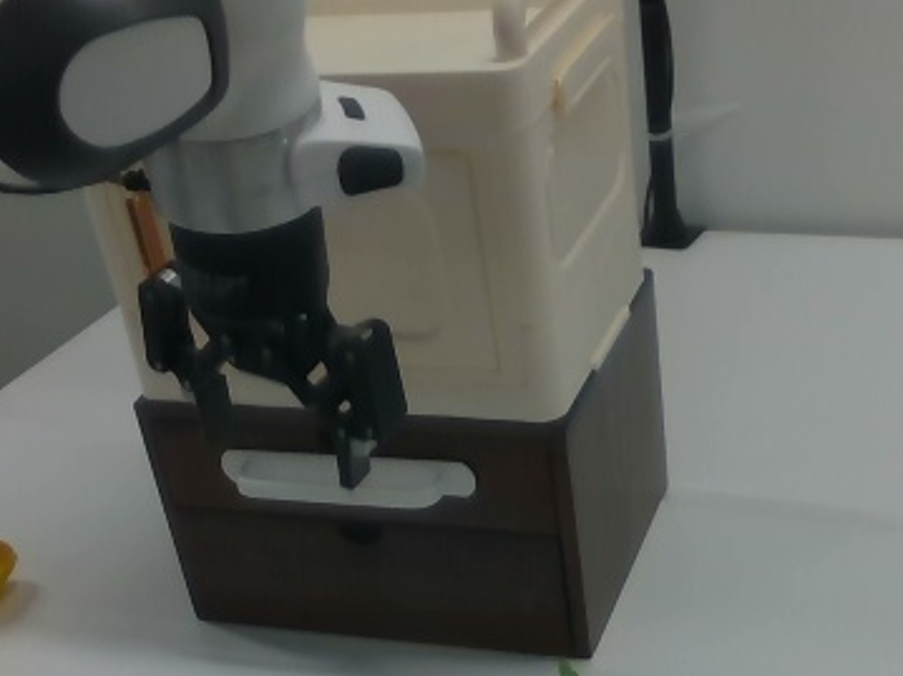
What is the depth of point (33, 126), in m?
0.59
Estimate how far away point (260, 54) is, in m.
0.66
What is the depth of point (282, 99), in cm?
68.0
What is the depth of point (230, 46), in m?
0.65
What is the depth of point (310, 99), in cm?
70.2
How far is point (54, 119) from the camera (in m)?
0.59
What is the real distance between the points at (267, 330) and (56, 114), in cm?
20.6
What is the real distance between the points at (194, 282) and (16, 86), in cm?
17.6
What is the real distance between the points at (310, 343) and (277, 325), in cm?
2.0
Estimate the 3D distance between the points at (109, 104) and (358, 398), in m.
0.22
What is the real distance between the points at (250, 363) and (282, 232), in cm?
9.5
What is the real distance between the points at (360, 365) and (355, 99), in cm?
12.8
